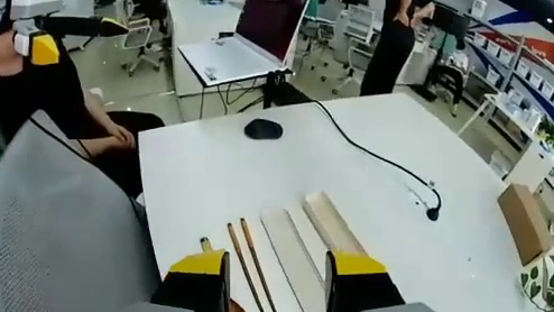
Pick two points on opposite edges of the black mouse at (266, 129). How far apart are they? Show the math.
True size ≈ 10.2 cm
Opposite edges: (245, 129), (283, 129)
Apparent size = 283 - 245 = 38 px
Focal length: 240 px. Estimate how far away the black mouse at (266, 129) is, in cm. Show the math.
Distance from the camera = focal length * true size / apparent size = 240 * 10.2 / 38 = 64.4 cm
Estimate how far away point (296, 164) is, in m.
0.57
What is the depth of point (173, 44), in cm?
197.7
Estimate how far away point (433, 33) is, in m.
3.18
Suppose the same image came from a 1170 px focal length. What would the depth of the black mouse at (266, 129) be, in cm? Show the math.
Distance from the camera = focal length * true size / apparent size = 1170 * 10.2 / 38 = 314.1 cm
